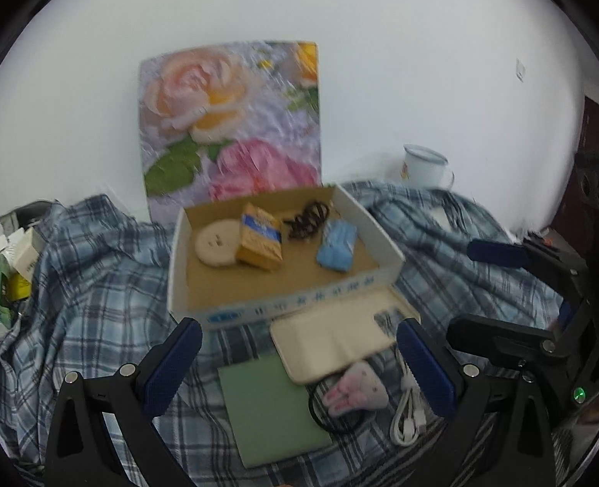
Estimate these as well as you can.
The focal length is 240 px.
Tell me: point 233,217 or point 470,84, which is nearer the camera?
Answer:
point 233,217
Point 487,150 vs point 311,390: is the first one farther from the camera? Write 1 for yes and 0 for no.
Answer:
1
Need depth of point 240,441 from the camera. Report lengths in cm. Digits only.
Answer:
13
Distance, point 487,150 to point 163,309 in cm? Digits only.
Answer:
103
